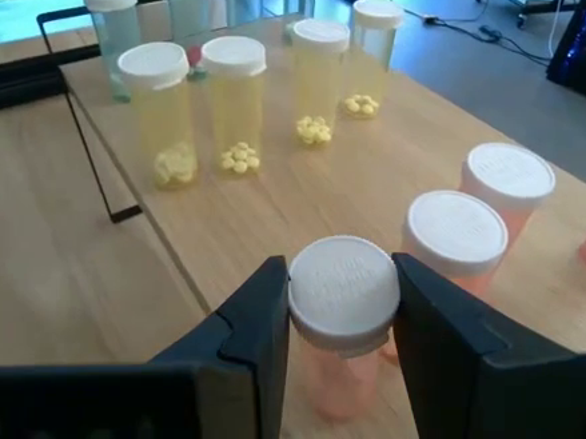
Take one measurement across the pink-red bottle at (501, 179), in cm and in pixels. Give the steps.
Physical span ≈ 2.6 cm
Edges: (472, 149), (533, 211)
Apparent span = sqrt((533 - 472)^2 + (211 - 149)^2) = 87 px
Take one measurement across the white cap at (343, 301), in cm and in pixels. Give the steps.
Physical span ≈ 2.6 cm
Edges: (343, 236), (343, 355)
Apparent span = 355 - 236 = 119 px
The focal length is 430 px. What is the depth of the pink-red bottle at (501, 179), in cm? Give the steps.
Distance from the camera = focal length * physical span / apparent span = 430 * 2.6 / 87 = 12.9 cm
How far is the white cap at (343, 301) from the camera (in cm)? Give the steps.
Distance from the camera = focal length * physical span / apparent span = 430 * 2.6 / 119 = 9.4 cm
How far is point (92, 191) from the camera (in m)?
0.41
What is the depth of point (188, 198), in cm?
20.1
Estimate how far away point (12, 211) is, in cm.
38.3
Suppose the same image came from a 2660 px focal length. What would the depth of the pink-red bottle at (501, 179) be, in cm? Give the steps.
Distance from the camera = focal length * physical span / apparent span = 2660 * 2.6 / 87 = 79.5 cm
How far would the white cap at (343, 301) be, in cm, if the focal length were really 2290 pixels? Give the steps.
Distance from the camera = focal length * physical span / apparent span = 2290 * 2.6 / 119 = 50.0 cm
